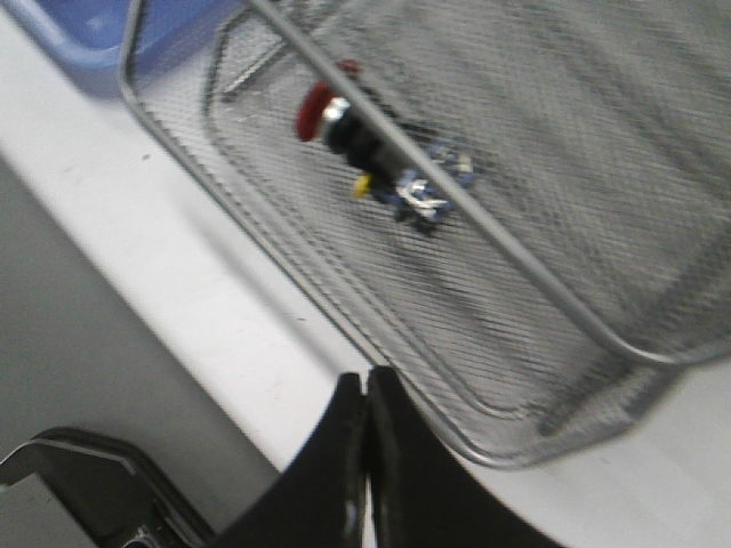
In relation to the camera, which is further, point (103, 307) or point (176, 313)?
point (103, 307)

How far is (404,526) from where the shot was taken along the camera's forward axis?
6.2 cm

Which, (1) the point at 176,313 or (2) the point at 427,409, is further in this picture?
(1) the point at 176,313

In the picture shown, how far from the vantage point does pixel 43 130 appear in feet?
1.162

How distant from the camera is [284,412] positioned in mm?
311

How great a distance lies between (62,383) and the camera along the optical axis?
1.009 metres

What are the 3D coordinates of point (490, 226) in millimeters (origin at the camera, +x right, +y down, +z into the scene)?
(40, -11, 175)

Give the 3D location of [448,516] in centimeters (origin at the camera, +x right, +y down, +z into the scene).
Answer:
(1.0, 2.9, 6.4)

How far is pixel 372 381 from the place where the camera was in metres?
0.106

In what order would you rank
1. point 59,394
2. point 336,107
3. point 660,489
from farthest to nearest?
1. point 59,394
2. point 660,489
3. point 336,107

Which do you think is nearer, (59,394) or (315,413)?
(315,413)

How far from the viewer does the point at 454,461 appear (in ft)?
0.255

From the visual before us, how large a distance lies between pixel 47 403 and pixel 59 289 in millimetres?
207

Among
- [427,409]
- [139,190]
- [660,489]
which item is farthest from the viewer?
[139,190]

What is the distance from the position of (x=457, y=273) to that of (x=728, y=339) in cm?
17.1

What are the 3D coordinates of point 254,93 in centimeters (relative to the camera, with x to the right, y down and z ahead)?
(-7.1, -11.0, 36.9)

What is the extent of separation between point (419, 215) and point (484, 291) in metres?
0.125

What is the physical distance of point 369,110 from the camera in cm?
18.7

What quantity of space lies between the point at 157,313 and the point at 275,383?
0.081 metres

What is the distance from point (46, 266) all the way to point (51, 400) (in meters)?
0.250

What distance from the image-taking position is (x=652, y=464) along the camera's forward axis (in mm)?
312

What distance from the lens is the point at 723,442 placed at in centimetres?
31.8

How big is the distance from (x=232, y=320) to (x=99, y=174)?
0.126 meters
